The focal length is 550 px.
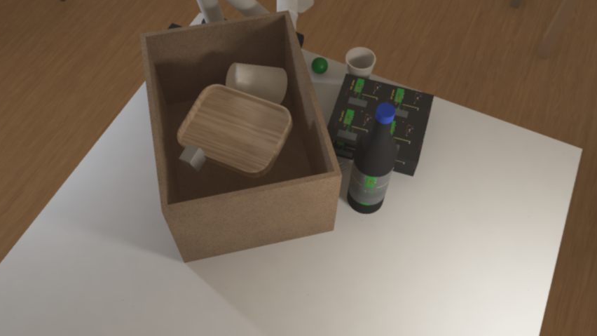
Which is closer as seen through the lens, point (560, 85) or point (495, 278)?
point (495, 278)

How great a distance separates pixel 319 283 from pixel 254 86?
0.409 m

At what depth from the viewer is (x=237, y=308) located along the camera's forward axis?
1.033 m

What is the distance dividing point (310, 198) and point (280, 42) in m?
0.391

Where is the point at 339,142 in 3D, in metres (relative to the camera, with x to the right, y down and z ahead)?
(0.086, -0.054, 1.160)

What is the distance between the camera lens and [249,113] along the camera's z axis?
3.458ft

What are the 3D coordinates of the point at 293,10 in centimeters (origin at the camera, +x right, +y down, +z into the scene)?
(-1.2, -36.6, 128.5)

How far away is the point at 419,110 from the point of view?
1.202 meters

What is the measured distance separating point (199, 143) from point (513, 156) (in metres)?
0.679

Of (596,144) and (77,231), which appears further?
(596,144)

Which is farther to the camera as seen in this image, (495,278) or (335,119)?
(335,119)

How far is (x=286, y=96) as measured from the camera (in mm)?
1289

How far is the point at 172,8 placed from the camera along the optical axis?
109.24 inches

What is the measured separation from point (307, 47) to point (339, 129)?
1.556 m

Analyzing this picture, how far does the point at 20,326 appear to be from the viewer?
3.321 ft

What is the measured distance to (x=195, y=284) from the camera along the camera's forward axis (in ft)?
3.466

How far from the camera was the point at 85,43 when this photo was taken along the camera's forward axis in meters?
2.646

